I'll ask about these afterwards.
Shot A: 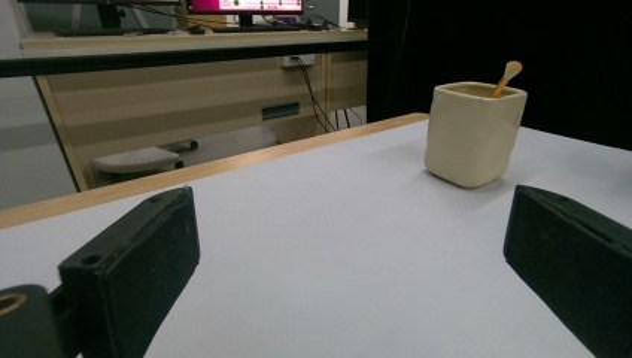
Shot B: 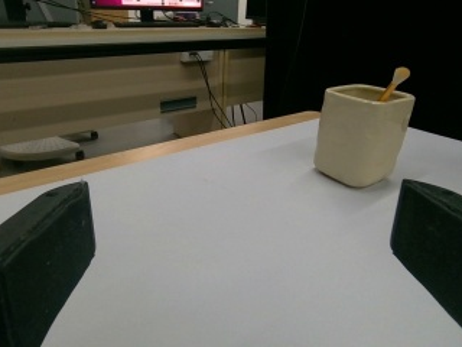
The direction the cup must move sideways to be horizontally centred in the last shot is left.
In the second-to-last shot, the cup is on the right.
